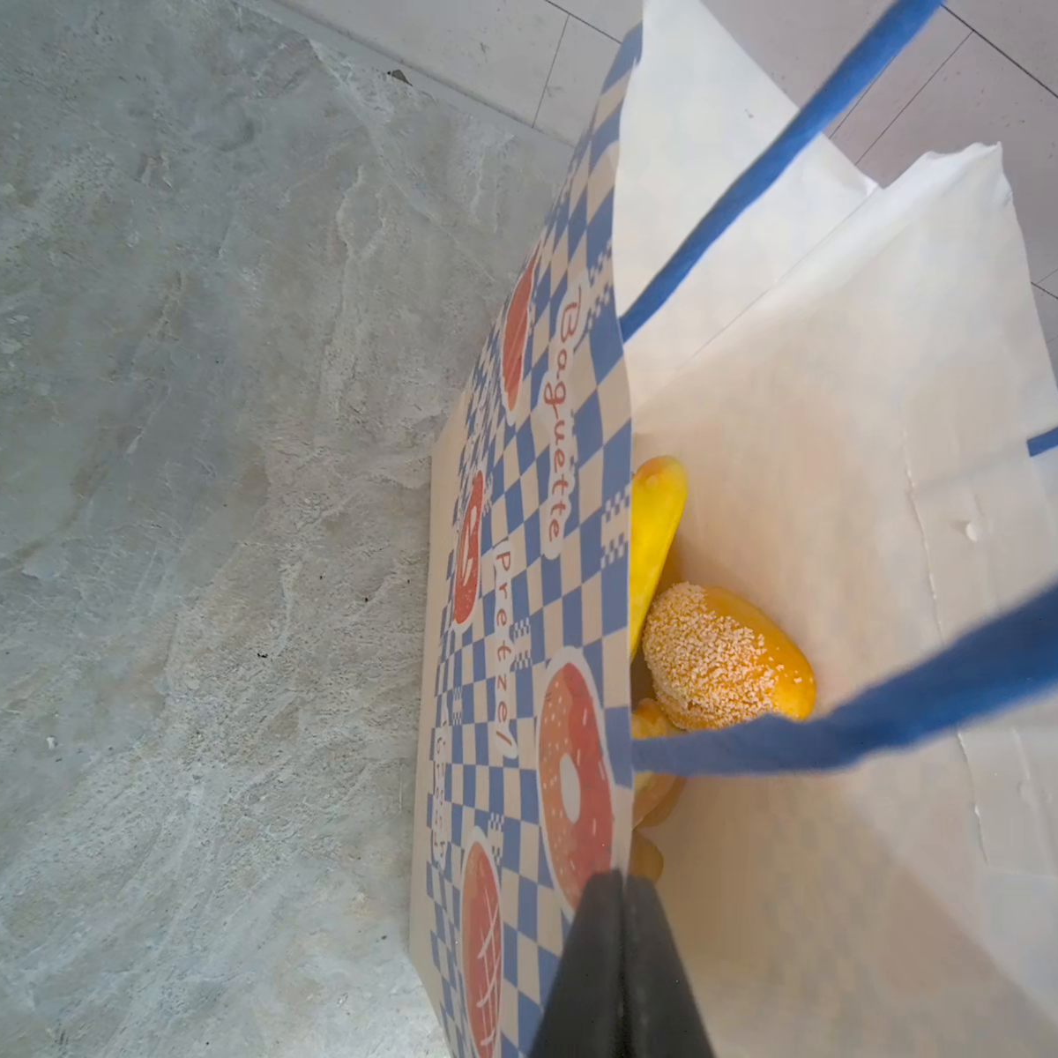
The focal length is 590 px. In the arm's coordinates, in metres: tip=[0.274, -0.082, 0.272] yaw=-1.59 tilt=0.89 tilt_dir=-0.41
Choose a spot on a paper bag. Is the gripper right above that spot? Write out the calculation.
Paper bag: pixel (898, 504)
Spot straight below the gripper: (534, 861)
Offset right in the image ≈ 0.154 m
Offset up in the image ≈ 0.110 m
Image right, in the arm's axes = (cos(yaw), sin(yaw)) = (cos(-1.59), sin(-1.59)) = (-0.019, -1.000)
Image up, in the arm's axes = (-sin(yaw), cos(yaw)) = (1.000, -0.019)
Move = offset right * image right + offset up * image up = 0.154 * (-0.019, -1.000) + 0.110 * (1.000, -0.019) = (0.107, -0.156) m
Goal = tip + move = (0.274, -0.082) + (0.107, -0.156) = (0.381, -0.238) m
Length of the move = sqrt(0.107^2 + (-0.156)^2) = 0.189 m
Lined up (within 0.02 m)? 0.189 >= 0.02, so no
